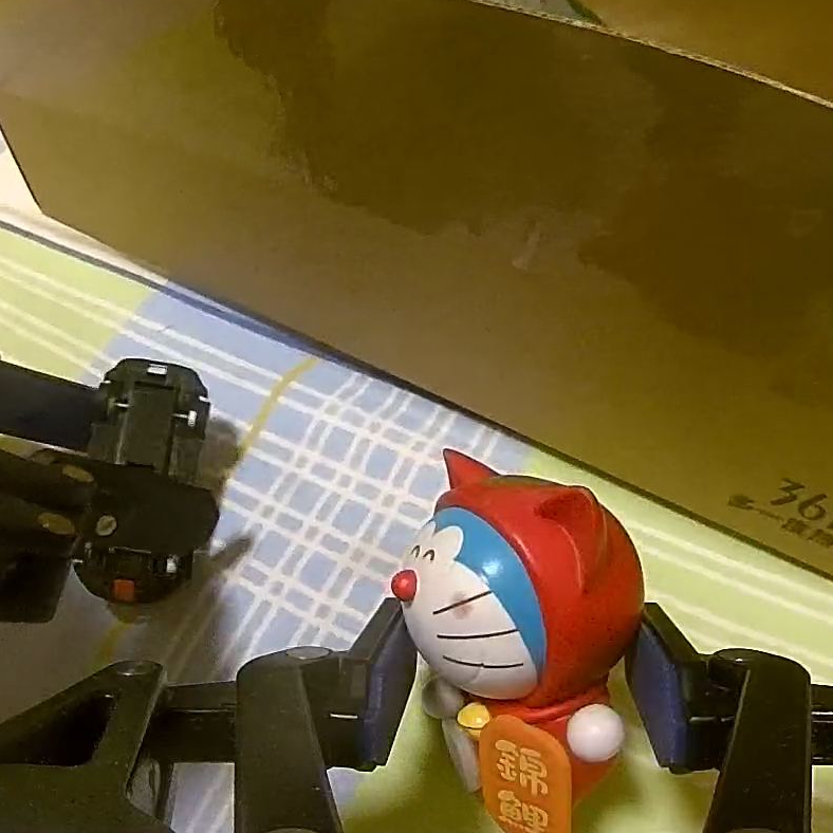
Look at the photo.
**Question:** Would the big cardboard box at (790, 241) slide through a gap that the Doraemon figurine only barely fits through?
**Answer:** No.

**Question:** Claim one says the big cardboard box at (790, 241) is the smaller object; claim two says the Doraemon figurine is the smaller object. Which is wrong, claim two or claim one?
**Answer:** Claim one.

